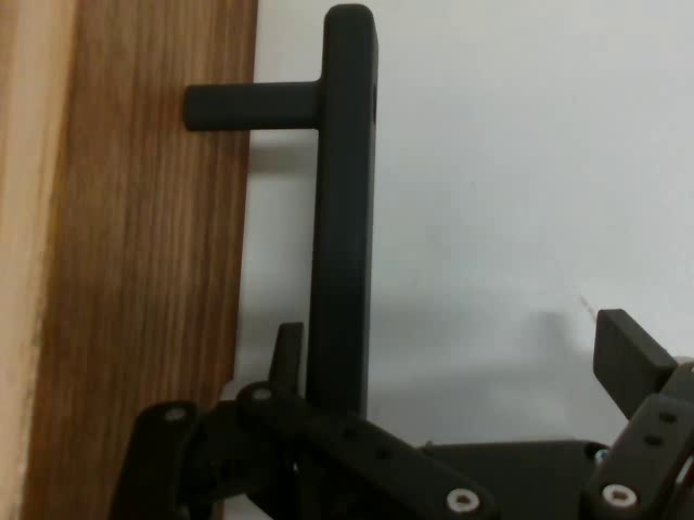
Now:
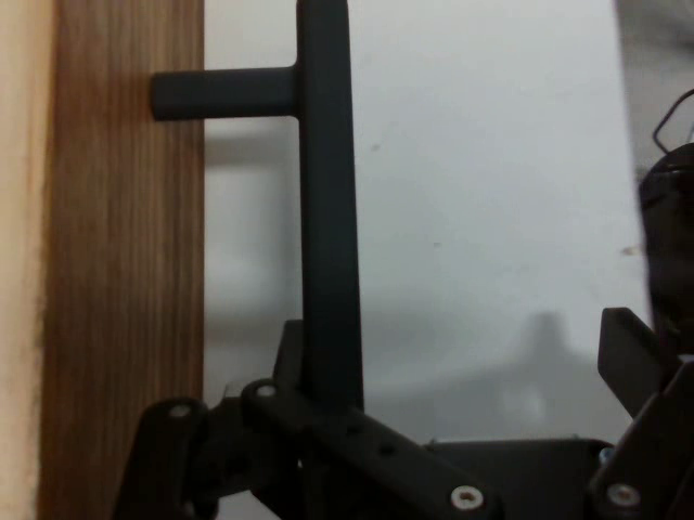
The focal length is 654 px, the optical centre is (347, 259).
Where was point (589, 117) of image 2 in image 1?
out of view
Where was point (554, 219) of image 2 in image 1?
out of view
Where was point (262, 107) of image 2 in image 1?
moved
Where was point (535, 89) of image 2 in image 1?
out of view
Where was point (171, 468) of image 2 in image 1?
on the gripper
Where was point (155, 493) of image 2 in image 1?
on the gripper
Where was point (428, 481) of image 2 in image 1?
on the gripper
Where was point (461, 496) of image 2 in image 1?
on the gripper
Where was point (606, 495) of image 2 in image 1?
on the gripper
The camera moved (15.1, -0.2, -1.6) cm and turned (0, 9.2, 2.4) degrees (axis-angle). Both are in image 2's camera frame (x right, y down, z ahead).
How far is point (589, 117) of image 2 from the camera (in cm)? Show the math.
Same point in image 1: out of view, so can't triangulate
Depth by eye ≈ 24.7 cm
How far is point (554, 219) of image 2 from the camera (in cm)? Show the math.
Same point in image 1: out of view, so can't triangulate
Depth by eye ≈ 24.0 cm
